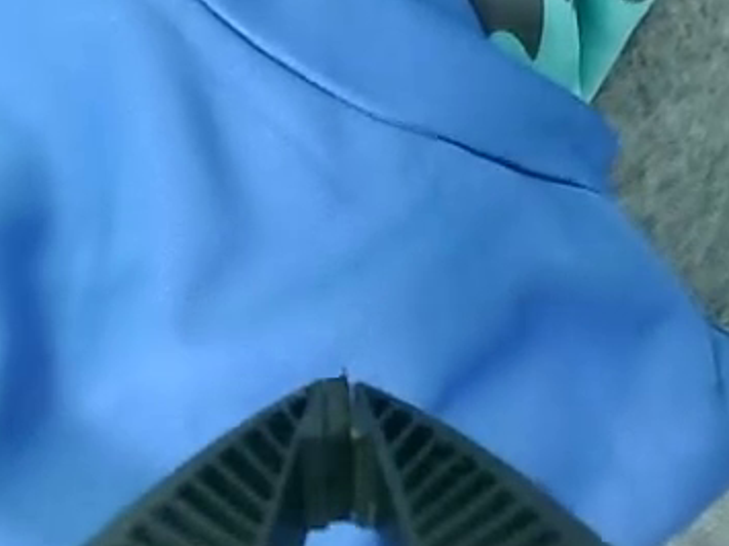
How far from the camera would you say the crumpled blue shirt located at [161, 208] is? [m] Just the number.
0.155
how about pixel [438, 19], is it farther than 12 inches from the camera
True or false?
false
